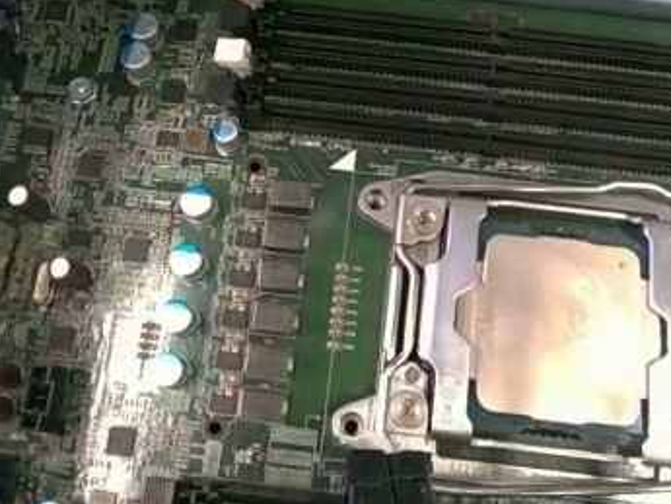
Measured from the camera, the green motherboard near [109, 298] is 19.3 centimetres away.
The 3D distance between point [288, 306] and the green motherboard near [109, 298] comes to 4.5 centimetres.
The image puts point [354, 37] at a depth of 20.8 centimetres.
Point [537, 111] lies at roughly 20.2 centimetres from the camera.
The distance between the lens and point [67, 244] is 19.6 centimetres.
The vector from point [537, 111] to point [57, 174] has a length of 12.7 centimetres.
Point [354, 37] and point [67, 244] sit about 9.3 centimetres from each other.
